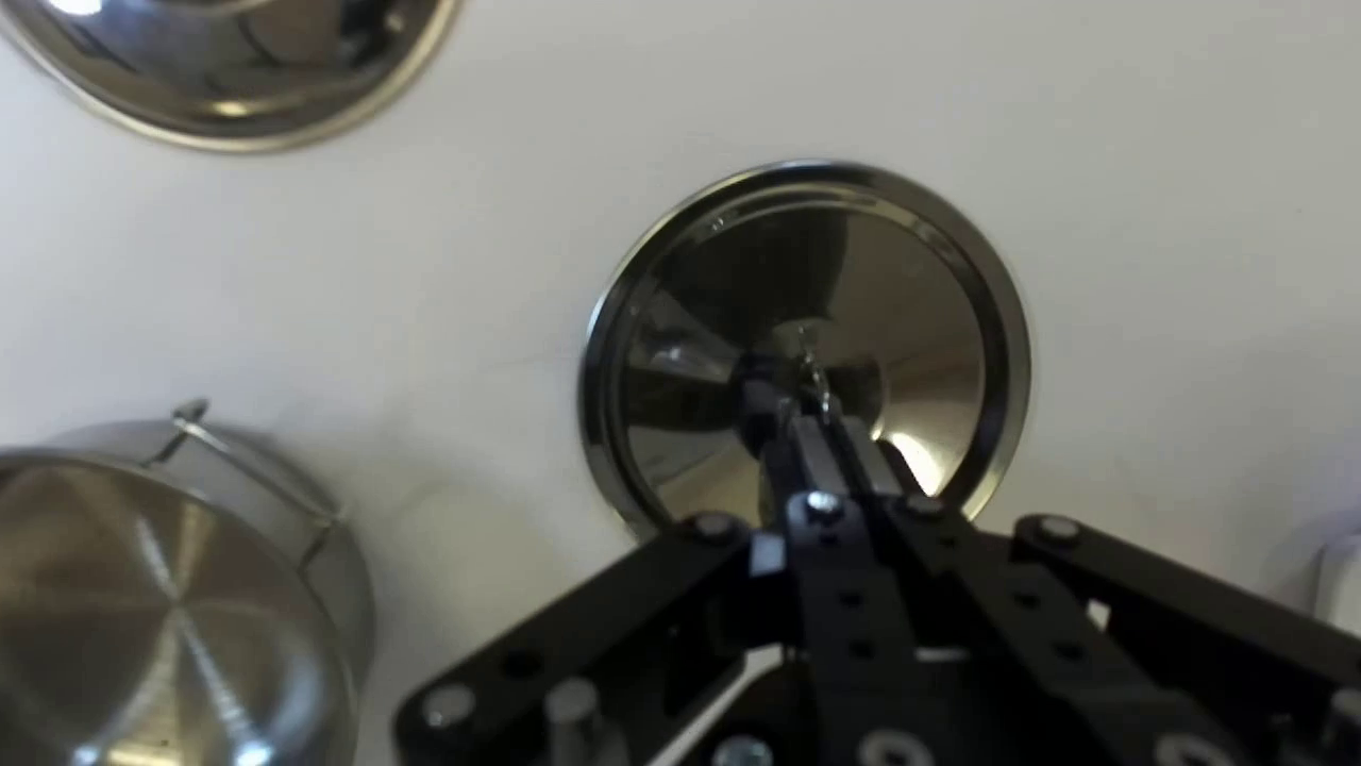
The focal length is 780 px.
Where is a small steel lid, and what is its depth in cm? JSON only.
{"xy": [815, 262], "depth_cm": 15.5}
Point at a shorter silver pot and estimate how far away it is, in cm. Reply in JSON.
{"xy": [186, 597], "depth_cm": 13.7}
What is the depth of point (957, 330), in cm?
16.1
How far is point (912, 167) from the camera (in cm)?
16.4
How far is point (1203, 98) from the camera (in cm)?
16.5
